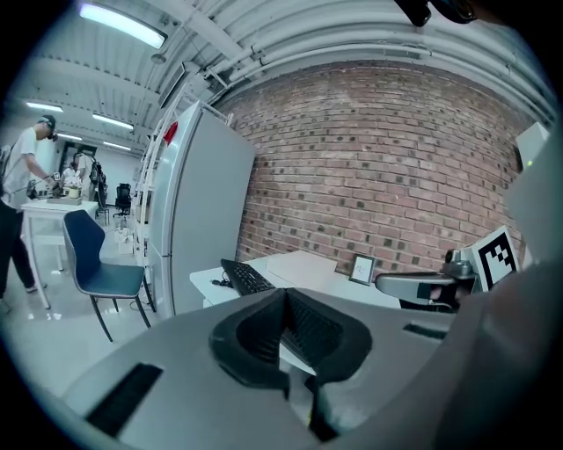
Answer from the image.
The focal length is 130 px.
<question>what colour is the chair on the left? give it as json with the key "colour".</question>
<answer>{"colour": "blue"}</answer>
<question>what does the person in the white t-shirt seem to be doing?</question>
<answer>they're standing at a white table and seem to be working with something on it.</answer>
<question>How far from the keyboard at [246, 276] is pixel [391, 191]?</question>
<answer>32.5 in</answer>
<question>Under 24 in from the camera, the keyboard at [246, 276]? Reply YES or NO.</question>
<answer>YES</answer>
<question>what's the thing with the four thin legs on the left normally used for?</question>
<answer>it's a chair, so it's normally used for sitting on.</answer>
